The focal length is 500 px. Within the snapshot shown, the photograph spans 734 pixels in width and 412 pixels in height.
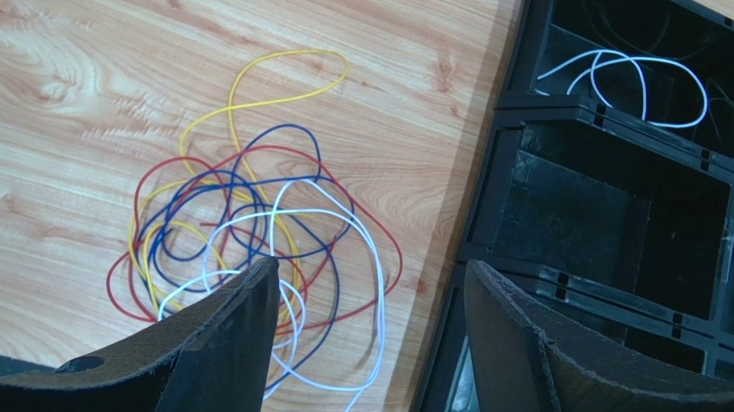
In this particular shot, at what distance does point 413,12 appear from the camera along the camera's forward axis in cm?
40.4

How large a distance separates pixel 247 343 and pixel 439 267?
28.2 centimetres

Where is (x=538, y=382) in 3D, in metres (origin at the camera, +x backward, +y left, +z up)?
(-0.082, -0.029, -0.029)

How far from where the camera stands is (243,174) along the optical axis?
0.353 meters

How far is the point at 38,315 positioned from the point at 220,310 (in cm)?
27.8

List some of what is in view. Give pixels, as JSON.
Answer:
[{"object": "white cable", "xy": [648, 86]}]

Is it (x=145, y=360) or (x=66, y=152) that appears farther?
(x=66, y=152)

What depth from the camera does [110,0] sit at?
347 millimetres

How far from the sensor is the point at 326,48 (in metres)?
0.381

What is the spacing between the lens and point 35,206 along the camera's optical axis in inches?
12.54

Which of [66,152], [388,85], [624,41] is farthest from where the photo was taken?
[624,41]

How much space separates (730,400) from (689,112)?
1.506 feet

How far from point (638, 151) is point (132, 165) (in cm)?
34.9

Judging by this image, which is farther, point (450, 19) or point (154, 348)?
point (450, 19)

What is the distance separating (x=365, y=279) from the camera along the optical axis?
1.198 ft

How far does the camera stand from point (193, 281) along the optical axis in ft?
1.101

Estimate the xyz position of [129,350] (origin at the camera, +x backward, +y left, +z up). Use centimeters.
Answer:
(-8.1, 3.8, -2.3)

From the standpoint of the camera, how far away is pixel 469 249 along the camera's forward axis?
34.9cm
